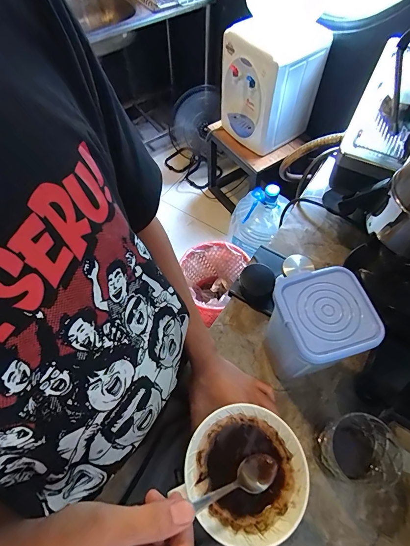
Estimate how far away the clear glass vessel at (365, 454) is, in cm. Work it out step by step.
Opposite edges: (318, 449), (401, 449)
Real span ≈ 11.2 cm
Span in pixels = 401 − 318 = 83 px
Focal length ≈ 310 px
Distance = focal length × real span / span in pixels = 310 × 11.2 / 83 = 41.8 cm
